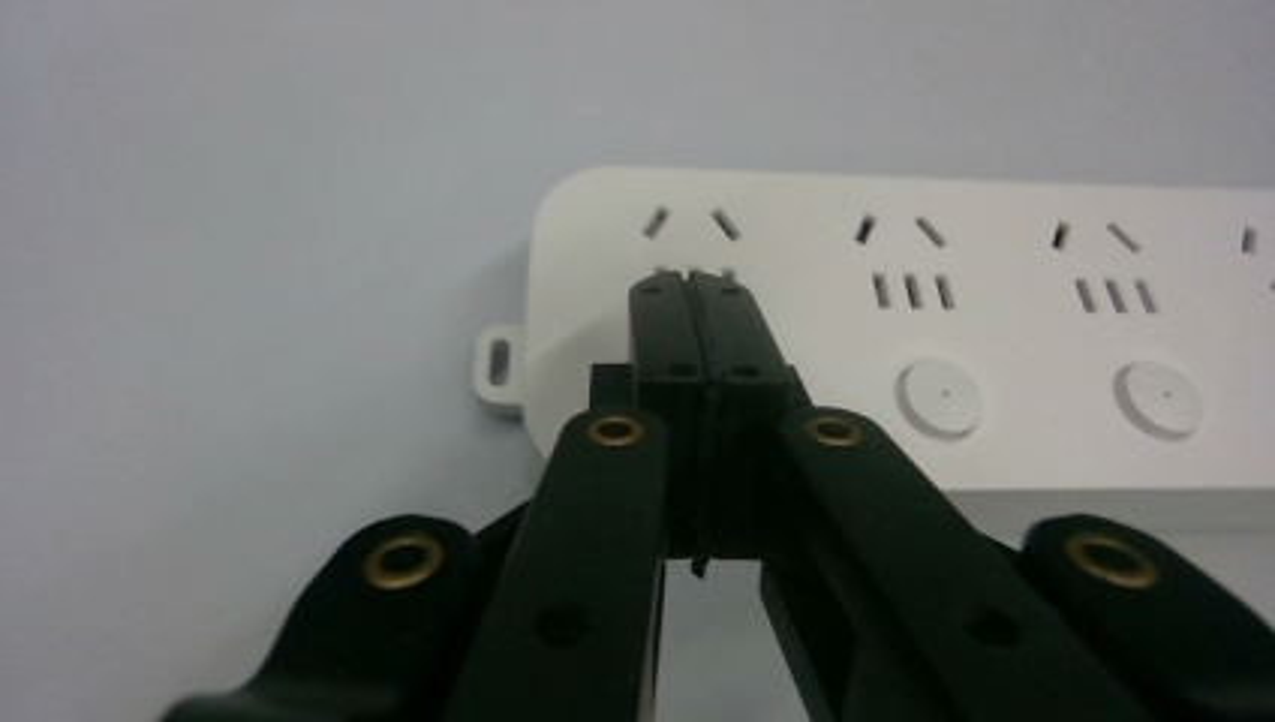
**Question:** Which way should the white power strip be pushed to move it toward the nearest side edge of the photo, left or right?
**Answer:** right

**Question:** If you covered the half of the photo that does show the white power strip, which half would stay visible, left or right?
**Answer:** left

